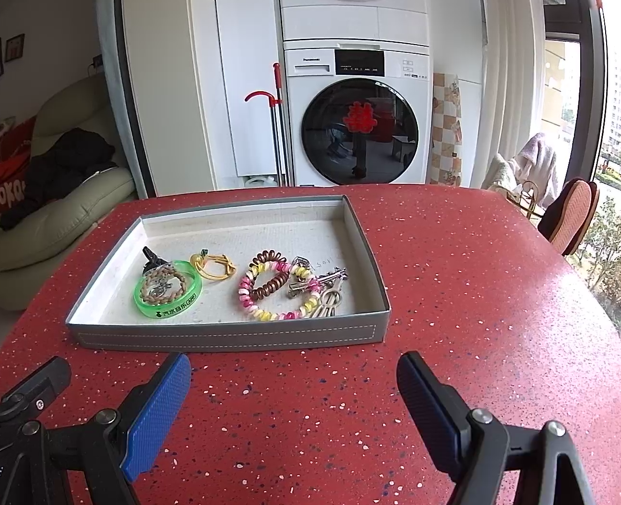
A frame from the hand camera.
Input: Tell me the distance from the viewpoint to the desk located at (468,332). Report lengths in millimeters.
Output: 230
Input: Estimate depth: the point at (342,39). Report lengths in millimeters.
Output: 934
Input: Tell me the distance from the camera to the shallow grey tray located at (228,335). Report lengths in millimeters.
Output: 209
